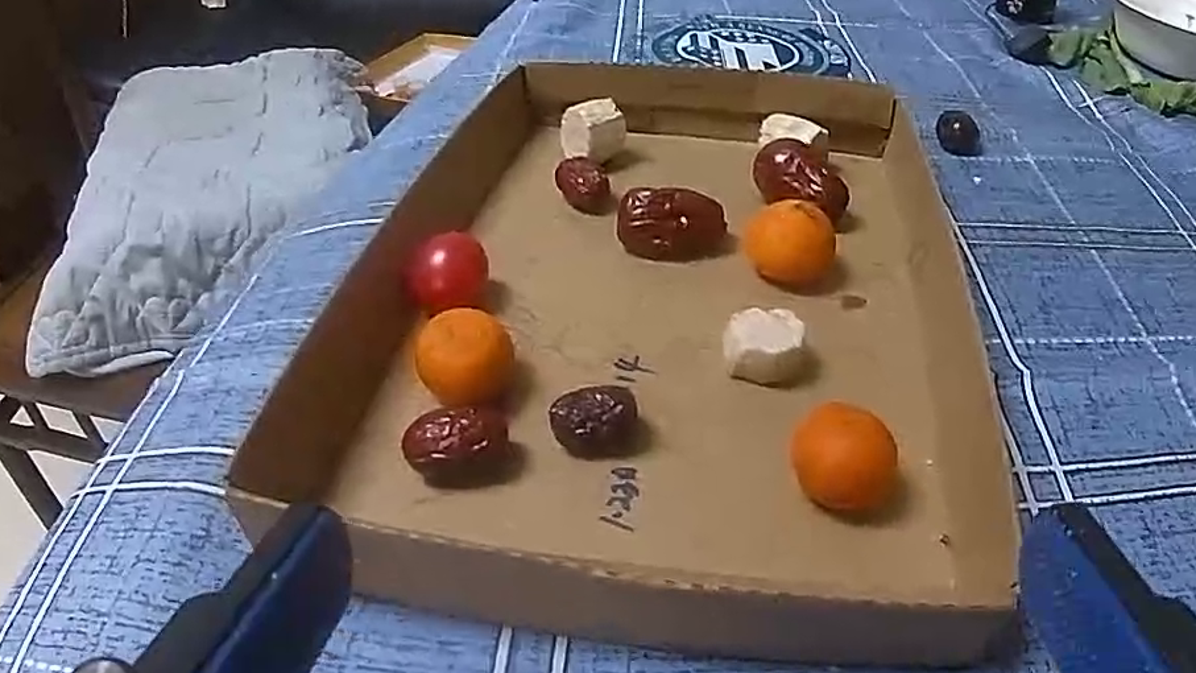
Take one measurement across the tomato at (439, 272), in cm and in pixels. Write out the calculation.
Physical size ≈ 3.1 cm
Edge pixels: (405, 278), (488, 264)
Size in pixels = sqrt((488 - 405)^2 + (278 - 264)^2) = 84 px
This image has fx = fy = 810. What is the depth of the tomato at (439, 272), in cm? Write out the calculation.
Distance from the camera = focal length * physical size / size in pixels = 810 * 3.1 / 84 = 29.9 cm
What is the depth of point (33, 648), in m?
0.15
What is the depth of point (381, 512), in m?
0.22
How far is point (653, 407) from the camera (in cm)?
26.1
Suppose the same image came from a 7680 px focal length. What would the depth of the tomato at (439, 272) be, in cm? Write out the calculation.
Distance from the camera = focal length * physical size / size in pixels = 7680 * 3.1 / 84 = 283.4 cm
